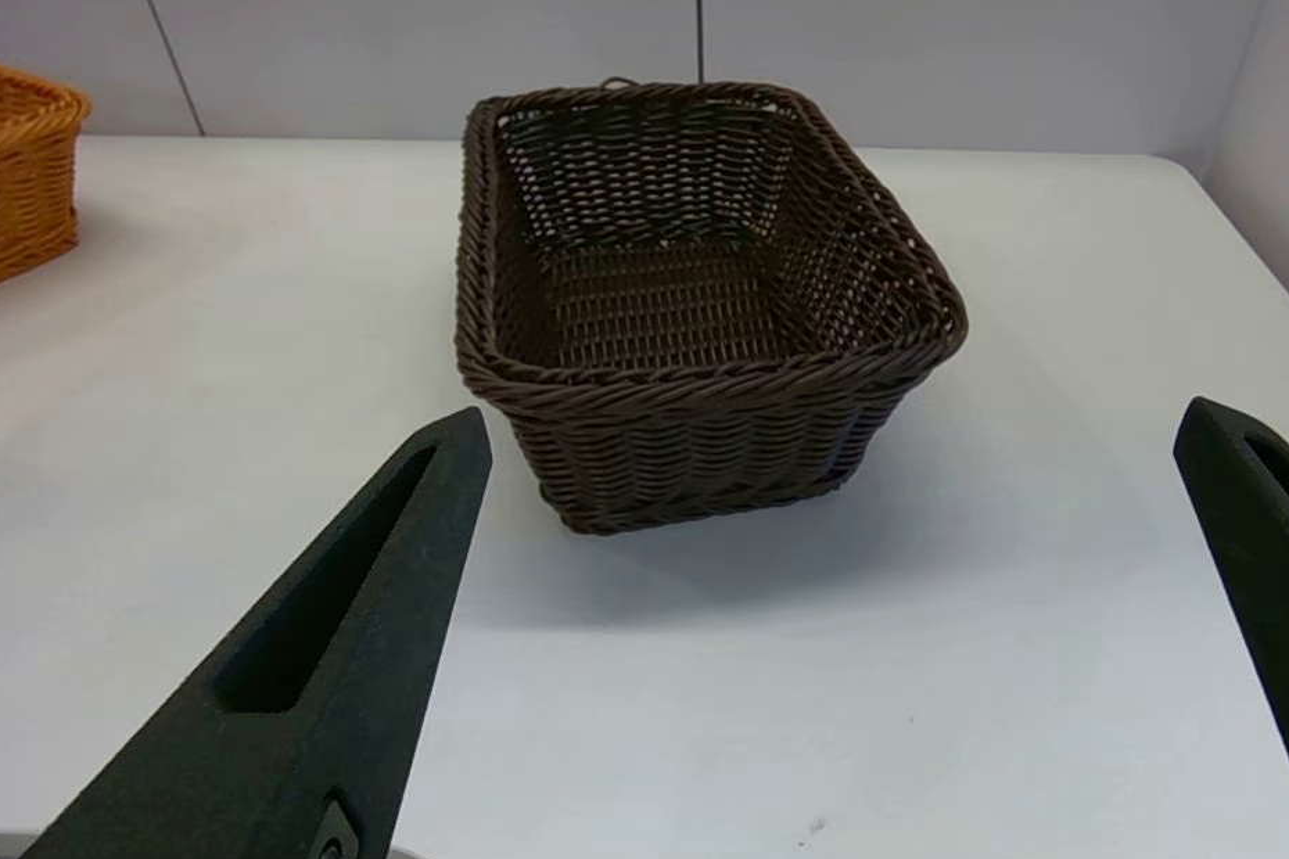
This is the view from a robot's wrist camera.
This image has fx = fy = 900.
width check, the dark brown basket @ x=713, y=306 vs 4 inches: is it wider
Yes
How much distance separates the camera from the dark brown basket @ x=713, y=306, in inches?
20.7
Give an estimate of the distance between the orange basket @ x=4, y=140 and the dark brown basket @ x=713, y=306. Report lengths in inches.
16.5
